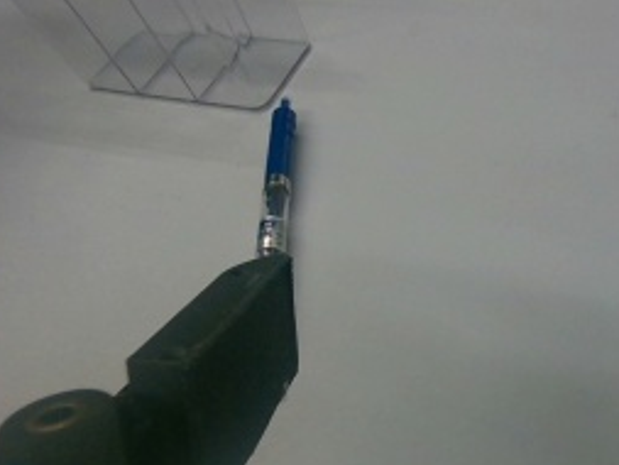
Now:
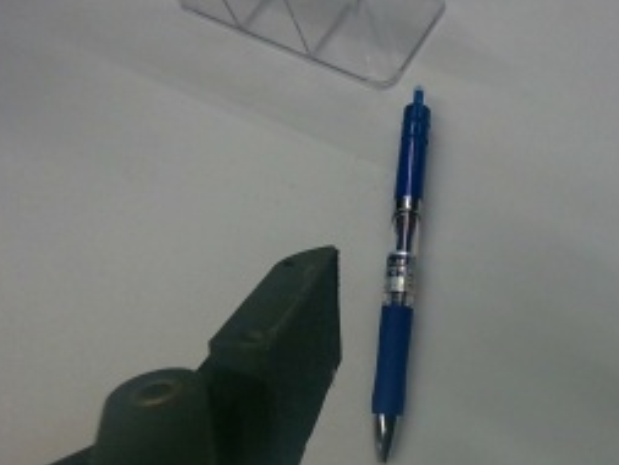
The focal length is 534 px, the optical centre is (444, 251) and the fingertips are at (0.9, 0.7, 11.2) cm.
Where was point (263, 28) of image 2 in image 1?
[157, 89]
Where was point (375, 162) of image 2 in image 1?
[254, 167]
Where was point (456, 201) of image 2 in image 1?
[329, 191]
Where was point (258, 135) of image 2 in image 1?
[152, 167]
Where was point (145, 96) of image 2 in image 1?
[54, 159]
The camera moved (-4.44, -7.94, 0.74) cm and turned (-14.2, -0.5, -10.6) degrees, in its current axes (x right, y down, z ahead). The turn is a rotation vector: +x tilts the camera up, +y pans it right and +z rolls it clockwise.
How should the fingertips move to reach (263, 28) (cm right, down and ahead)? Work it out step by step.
Same point in image 1: (157, 89)
Lens distortion: small
Without the rotation = (157, 89) rotated by (14.2, 0.5, 10.6) degrees = (178, -128)
Disparity in y = -128 − 28 = -156 px
Pixels from centre = -128 − 251 = -379 px
Depth = (focal length × move down − pixels from centre × move ahead) ÷ disparity = (534 × (-7.94) − (-379) × 0.74) ÷ (-156) = (-4239.96 − (-280.46)) ÷ (-156) = -3959.5 ÷ (-156) = 25.4 cm
Right of the camera = (x − centre x) × depth ÷ focal length = (263 − 444) × 25.4 ÷ 534 = -8.6 cm
Down from the camera = (y − centre y) × depth ÷ focal length = (28 − 251) × 25.4 ÷ 534 = -10.6 cm
Offset = (right, down, depth) − fingertips = (-8.6, -10.6, 25.4) − (0.9, 0.7, 11.2) = (-9.5, -11.3, 14.2) cm
Would the fingertips close on that exact spot? no
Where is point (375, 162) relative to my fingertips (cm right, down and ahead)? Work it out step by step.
Same point in image 1: (254, 167)
Lens distortion: small
Without the rotation = (254, 167) rotated by (14.2, 0.5, 10.6) degrees = (277, -13)
Disparity in y = -13 − 162 = -175 px
Pixels from centre = -13 − 251 = -264 px
Depth = (focal length × move down − pixels from centre × move ahead) ÷ disparity = (534 × (-7.94) − (-264) × 0.74) ÷ (-175) = (-4239.96 − (-195.36)) ÷ (-175) = -4044.6 ÷ (-175) = 23.1 cm
Right of the camera = (x − centre x) × depth ÷ focal length = (375 − 444) × 23.1 ÷ 534 = -3.0 cm
Down from the camera = (y − centre y) × depth ÷ focal length = (162 − 251) × 23.1 ÷ 534 = -3.9 cm
Offset = (right, down, depth) − fingertips = (-3.0, -3.9, 23.1) − (0.9, 0.7, 11.2) = (-3.9, -4.6, 11.9) cm
Would the fingertips close on that exact spot? no
